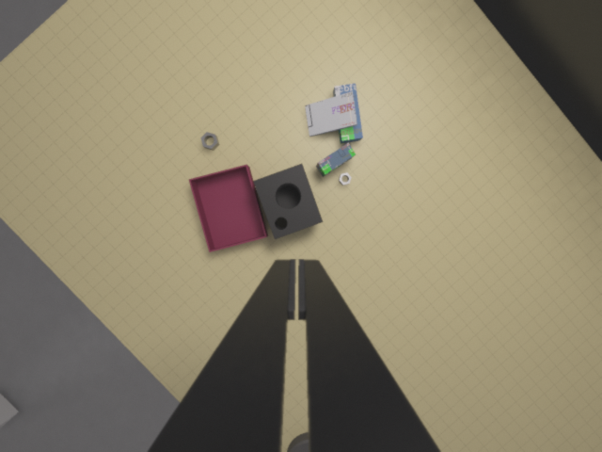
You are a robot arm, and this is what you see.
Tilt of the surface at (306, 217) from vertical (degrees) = 90
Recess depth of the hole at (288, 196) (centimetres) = 4.1
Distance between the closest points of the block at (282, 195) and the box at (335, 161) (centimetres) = 2.7
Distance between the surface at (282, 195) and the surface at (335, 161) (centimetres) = 10.5
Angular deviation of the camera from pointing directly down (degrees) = 3
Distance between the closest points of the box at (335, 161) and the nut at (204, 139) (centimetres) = 17.4
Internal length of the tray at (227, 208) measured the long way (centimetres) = 12.1
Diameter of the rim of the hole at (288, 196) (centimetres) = 4.1
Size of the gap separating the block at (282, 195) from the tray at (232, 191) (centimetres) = 0.6
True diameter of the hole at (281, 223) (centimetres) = 2.0
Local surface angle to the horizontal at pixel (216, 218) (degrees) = 0
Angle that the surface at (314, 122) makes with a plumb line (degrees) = 68
